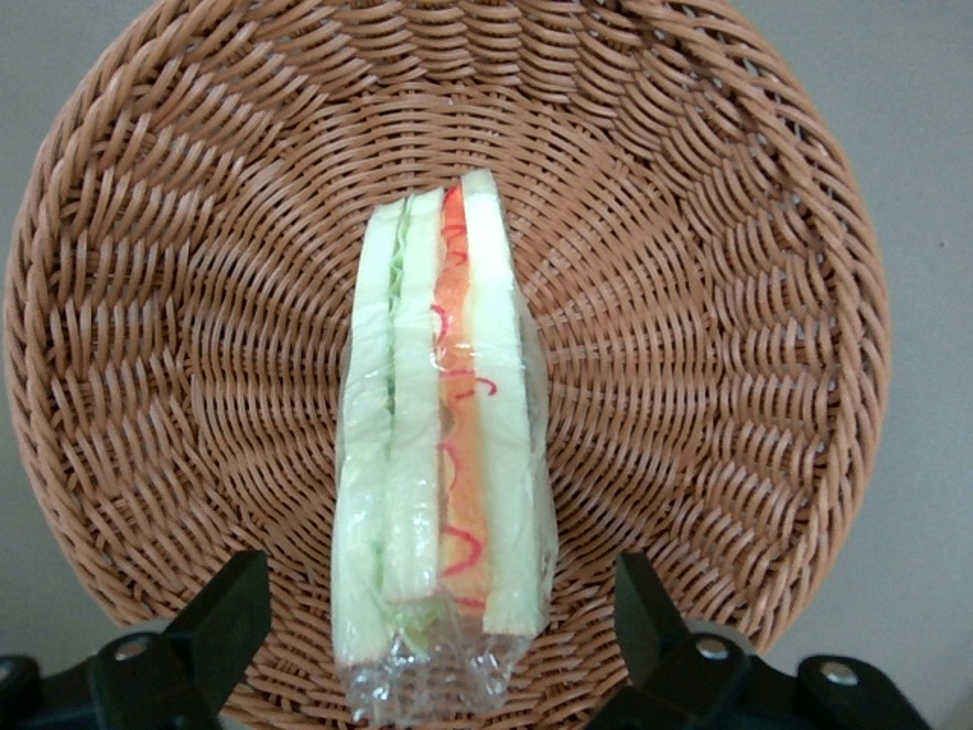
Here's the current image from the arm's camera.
Question: how far to the sandwich at (441, 441) from the fingertips
Answer: My estimate: 4.2 cm.

Question: Sideways and up-down adjustment to point the claw at the reddish-brown wicker basket at (730, 304)?
Answer: Just 10.3 cm right and 6.7 cm up.

Question: Please tell me the depth of the reddish-brown wicker basket at (730, 304) as seen from the camera.
Answer: Maybe 22.2 cm.

